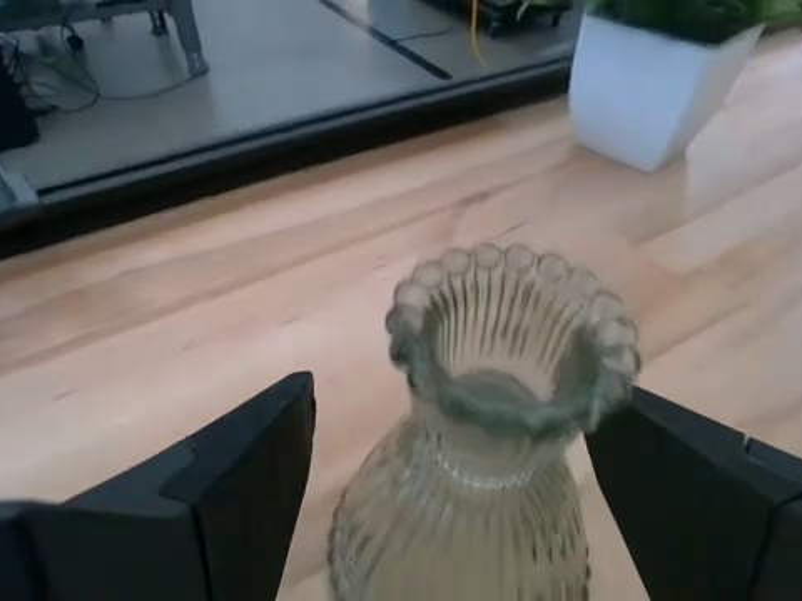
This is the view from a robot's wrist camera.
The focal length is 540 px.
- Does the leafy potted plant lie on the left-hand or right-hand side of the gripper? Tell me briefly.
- Right for the leafy potted plant.
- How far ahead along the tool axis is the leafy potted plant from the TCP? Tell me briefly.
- Roughly 17.1 cm ahead of the tips.
